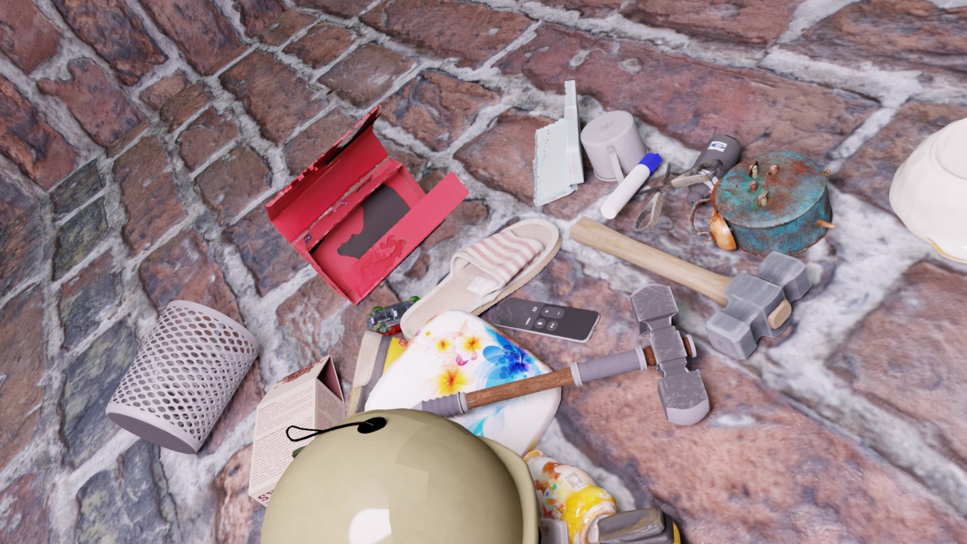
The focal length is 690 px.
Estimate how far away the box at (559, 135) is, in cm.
107.9
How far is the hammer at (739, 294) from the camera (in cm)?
83.1
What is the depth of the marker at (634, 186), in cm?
94.6
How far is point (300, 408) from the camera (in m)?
0.886
